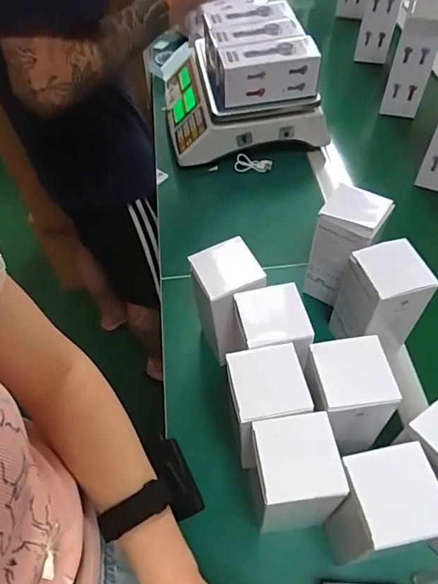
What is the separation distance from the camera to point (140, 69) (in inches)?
34.62

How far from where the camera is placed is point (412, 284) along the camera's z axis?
0.49 metres

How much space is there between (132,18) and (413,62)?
1.896ft

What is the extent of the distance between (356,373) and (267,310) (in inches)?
4.37

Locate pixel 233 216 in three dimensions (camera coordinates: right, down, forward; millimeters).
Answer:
(26, -139, 832)

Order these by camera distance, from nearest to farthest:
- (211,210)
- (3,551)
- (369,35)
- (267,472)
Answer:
(3,551) < (267,472) < (211,210) < (369,35)

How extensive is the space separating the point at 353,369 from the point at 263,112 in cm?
53.5

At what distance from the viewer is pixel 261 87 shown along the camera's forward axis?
0.77 m

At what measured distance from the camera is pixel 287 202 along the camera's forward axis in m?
0.80

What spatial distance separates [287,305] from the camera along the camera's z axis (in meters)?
0.49

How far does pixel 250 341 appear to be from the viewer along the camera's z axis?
46.5 centimetres

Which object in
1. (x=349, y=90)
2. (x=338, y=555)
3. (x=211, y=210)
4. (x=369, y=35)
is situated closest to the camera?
(x=338, y=555)

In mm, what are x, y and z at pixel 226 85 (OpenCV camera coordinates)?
(12, -349, 765)

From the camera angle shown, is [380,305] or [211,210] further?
[211,210]

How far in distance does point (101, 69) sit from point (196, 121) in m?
0.32

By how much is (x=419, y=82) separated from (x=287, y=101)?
30.0 centimetres

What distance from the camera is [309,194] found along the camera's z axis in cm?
78.6

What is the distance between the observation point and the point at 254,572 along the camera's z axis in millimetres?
489

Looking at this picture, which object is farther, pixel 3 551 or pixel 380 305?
pixel 380 305

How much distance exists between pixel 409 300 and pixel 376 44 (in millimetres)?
772

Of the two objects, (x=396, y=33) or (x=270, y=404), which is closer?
(x=270, y=404)

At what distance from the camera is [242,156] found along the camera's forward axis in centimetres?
84.2

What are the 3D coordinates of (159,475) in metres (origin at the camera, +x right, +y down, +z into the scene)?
(-0.053, 0.162, 0.392)
